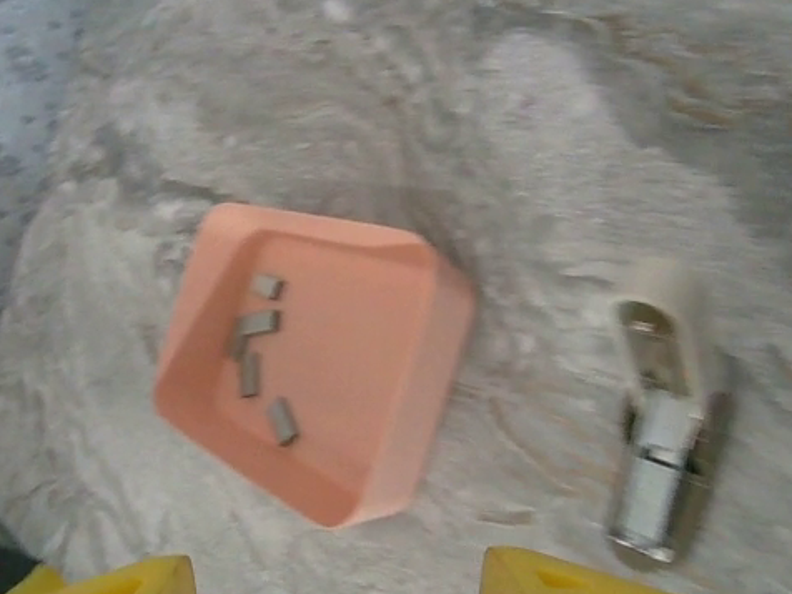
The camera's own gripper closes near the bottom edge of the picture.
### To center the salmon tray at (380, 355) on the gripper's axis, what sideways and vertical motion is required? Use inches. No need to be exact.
1 in to the right, then 3 in down.

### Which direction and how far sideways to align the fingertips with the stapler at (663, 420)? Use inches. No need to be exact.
4 in to the right.

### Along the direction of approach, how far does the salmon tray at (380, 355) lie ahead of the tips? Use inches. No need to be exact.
9 in.

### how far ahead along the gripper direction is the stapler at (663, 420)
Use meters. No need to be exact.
0.11 m.

